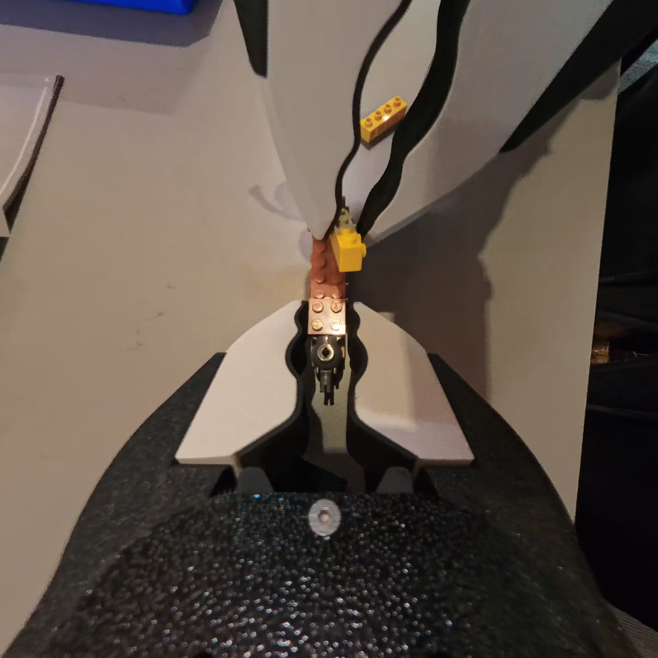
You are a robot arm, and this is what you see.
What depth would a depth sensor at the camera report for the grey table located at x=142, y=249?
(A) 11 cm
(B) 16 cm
(B) 16 cm
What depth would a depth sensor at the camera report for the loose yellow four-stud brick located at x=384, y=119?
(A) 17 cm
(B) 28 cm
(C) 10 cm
(A) 17 cm
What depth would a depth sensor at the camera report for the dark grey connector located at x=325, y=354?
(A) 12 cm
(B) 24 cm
(A) 12 cm
